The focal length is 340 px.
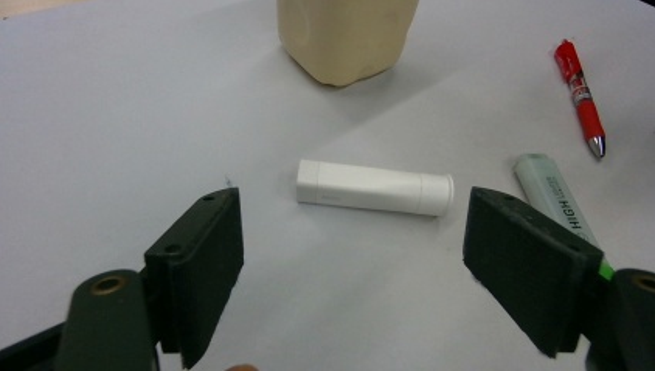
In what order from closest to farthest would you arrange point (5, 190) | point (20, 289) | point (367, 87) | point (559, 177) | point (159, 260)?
point (159, 260)
point (20, 289)
point (5, 190)
point (559, 177)
point (367, 87)

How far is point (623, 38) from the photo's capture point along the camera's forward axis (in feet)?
1.165

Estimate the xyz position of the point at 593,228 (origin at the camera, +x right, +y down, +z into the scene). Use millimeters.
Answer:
(171, 28, 215)

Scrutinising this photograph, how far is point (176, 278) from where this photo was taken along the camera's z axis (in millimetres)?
67

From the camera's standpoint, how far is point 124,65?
258 millimetres

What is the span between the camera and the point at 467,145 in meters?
0.245

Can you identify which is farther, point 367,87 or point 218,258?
point 367,87

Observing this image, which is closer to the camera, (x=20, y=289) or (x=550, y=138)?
(x=20, y=289)

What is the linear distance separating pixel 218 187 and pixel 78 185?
80mm

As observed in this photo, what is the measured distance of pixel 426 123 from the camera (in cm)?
25.4

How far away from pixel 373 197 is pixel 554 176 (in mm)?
123

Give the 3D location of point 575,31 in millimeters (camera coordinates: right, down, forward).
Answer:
(263, -163, 355)

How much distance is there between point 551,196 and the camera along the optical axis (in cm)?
20.8

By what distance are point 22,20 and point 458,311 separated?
0.390 meters

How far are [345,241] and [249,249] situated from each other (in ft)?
0.177

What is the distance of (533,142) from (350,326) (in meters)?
0.198

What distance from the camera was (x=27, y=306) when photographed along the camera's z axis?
0.157 metres

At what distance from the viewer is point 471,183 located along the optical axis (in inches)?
8.88

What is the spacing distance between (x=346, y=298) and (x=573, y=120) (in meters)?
0.242

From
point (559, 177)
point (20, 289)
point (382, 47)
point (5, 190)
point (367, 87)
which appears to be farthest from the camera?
point (367, 87)

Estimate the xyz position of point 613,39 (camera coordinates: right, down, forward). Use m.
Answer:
(0.302, -0.154, 0.352)

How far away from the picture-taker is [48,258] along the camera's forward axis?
0.171 metres

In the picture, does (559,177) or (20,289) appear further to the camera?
(559,177)
